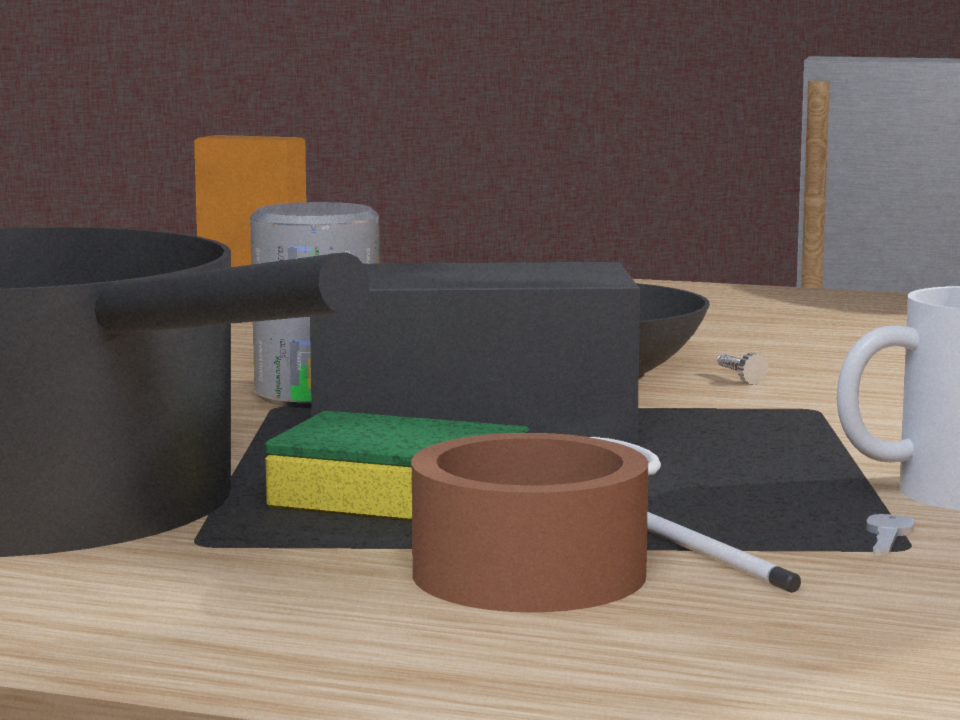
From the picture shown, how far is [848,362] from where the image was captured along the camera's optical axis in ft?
2.850

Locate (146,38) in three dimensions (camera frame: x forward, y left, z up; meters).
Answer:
(4.401, 0.779, 0.751)

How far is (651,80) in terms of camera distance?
16.142 ft

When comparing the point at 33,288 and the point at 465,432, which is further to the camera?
the point at 465,432

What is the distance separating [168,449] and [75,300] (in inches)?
3.30

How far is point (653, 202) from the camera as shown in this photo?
16.366 ft

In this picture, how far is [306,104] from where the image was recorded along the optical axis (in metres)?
4.577

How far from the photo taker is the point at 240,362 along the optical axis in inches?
47.36

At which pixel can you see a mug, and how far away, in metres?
(923,397), 0.872 metres

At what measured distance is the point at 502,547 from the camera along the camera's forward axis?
2.379ft

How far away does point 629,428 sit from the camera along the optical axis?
3.241 feet

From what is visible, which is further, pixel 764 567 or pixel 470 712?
pixel 764 567

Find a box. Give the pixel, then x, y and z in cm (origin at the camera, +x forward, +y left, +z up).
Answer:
(488, 347), at (97.6, -0.4, 0.6)

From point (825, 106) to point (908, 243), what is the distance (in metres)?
0.203

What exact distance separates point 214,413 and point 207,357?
0.029m

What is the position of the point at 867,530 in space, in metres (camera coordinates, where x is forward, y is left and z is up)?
(0.836, -0.172, -0.076)

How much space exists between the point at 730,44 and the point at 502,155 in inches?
27.90

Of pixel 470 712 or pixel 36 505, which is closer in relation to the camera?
pixel 470 712

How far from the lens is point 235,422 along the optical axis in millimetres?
1041
